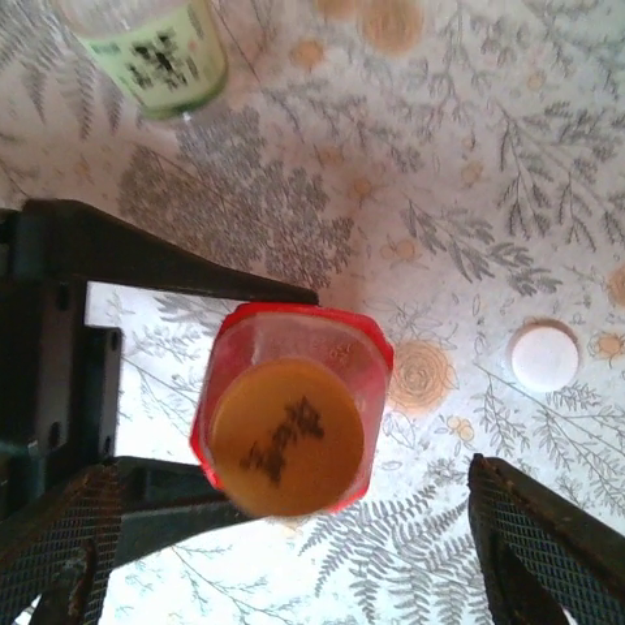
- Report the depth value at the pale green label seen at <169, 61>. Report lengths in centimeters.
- 23.6 centimetres.
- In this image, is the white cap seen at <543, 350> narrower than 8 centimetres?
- Yes.
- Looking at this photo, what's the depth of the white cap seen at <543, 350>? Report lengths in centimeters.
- 29.8 centimetres.
